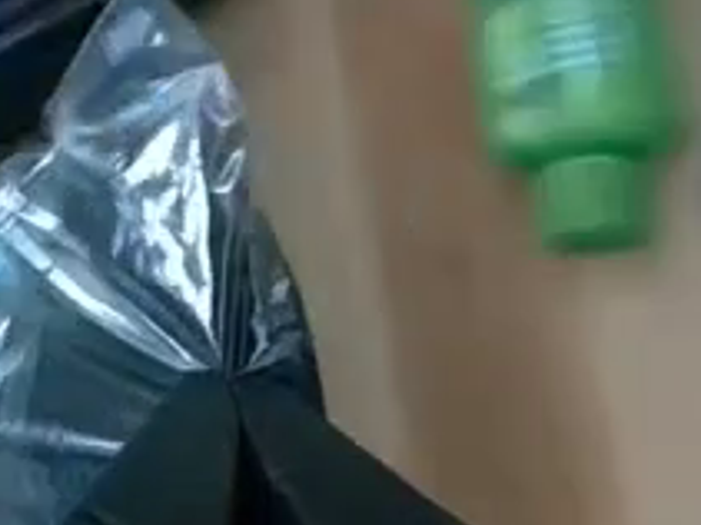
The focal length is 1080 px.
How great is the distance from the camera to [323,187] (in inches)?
10.83

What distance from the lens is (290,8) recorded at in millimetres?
288

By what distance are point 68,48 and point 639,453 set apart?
0.16m

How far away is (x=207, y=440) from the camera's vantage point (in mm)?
86

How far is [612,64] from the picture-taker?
23.1cm

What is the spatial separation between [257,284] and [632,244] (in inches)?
5.46

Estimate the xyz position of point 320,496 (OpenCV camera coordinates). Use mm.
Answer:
(-2, 17, 77)

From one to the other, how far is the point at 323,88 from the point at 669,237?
3.57 inches

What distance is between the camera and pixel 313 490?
0.08m

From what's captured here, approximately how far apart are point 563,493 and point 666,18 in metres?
0.10

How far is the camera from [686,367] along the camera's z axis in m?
0.24

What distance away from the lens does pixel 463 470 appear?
0.817ft

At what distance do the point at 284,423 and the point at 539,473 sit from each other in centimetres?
16.1

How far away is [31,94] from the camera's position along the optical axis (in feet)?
0.91

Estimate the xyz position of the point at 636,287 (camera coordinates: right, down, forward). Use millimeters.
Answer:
(58, 5, 243)

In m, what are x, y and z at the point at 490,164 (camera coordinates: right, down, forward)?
(0.030, -0.023, 0.260)

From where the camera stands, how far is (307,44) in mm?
284
